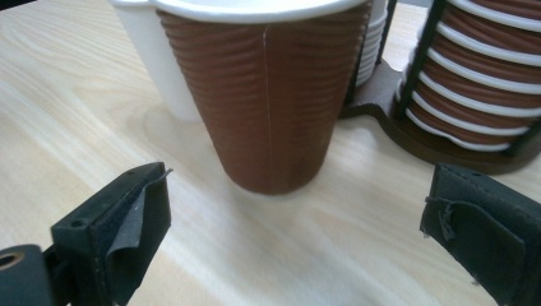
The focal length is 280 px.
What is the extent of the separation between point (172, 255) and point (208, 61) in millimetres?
101

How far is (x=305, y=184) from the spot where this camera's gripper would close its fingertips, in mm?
57

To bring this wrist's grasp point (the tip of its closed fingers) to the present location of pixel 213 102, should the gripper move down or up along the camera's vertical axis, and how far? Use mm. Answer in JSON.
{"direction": "up", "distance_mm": 27}

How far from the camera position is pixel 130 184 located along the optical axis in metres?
0.069

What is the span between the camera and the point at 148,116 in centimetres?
22.2

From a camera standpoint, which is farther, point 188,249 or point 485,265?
point 188,249

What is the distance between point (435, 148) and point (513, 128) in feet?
0.124

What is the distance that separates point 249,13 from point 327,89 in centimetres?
4.5

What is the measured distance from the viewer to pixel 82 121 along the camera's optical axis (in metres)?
0.222

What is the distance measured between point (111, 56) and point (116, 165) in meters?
0.167

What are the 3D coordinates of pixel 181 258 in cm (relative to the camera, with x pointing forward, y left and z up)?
(14.3, 4.5, -5.4)

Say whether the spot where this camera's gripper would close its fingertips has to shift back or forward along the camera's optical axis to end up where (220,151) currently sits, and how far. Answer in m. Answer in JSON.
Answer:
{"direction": "forward", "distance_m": 0.037}

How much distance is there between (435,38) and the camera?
0.477 feet

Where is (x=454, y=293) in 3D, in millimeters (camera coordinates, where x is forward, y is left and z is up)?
(124, -84, -64)

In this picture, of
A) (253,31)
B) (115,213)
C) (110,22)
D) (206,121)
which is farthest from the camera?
(110,22)

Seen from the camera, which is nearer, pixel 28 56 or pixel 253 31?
pixel 253 31

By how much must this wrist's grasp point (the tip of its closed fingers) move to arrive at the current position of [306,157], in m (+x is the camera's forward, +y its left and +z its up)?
(0.029, -0.010, 0.004)

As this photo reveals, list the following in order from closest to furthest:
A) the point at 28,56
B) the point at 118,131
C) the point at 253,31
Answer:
the point at 253,31 → the point at 118,131 → the point at 28,56

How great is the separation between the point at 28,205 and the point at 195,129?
11.3 centimetres

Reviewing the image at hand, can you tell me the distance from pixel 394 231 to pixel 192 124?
0.156m

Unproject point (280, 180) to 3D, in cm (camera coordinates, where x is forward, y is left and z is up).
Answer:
(15.0, -0.6, -1.5)

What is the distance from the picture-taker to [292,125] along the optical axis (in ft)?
0.390

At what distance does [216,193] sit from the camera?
0.553ft

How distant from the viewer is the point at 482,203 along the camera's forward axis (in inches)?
2.69

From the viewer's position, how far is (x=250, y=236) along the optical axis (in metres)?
0.148

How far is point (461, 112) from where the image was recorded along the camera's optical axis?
153mm

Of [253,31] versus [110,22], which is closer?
[253,31]
